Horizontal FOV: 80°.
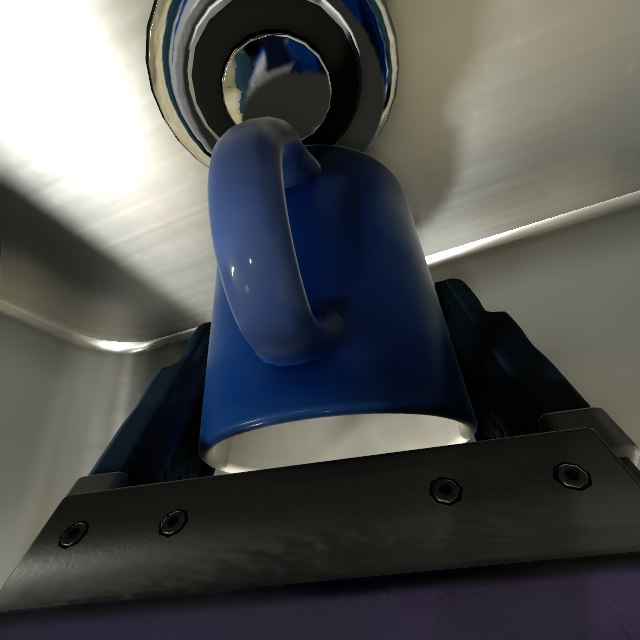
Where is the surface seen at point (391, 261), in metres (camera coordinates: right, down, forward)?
(0.020, -0.016, 0.106)

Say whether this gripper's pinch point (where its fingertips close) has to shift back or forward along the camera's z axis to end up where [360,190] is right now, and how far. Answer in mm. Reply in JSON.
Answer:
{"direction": "back", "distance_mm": 35}

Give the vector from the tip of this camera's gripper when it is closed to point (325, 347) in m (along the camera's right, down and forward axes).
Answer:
(-0.003, 0.001, -0.072)

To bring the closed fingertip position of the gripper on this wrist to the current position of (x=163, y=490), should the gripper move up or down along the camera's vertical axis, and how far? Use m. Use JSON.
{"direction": "down", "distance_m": 0.026}

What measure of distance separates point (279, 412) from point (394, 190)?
0.289 feet

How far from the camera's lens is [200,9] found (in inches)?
4.72

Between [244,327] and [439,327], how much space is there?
58 mm

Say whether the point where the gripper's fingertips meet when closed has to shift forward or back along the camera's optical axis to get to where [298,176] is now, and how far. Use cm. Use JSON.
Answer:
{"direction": "back", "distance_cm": 3.9}

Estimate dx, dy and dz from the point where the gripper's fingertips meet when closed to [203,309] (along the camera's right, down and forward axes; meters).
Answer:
(-0.085, -0.012, 0.112)

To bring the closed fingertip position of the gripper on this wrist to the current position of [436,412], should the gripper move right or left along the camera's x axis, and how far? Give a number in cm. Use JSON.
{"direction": "right", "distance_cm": 2.2}

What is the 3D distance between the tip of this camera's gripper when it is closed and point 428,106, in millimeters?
99

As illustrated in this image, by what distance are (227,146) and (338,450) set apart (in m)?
0.12

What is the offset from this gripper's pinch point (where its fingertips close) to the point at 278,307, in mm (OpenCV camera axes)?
(-12, -7, -86)

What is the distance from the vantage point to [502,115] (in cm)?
16.1

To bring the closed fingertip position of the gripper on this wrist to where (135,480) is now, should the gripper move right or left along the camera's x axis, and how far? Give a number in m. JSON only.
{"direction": "left", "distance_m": 0.046}

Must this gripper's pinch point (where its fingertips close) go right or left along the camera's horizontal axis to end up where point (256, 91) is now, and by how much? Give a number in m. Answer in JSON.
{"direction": "left", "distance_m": 0.028}

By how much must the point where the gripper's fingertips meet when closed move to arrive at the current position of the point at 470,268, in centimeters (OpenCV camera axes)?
(8.6, -3.6, 7.6)

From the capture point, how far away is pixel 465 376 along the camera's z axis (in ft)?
0.39

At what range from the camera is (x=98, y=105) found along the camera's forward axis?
14.3 centimetres

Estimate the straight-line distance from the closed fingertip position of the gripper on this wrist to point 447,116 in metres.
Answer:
0.10
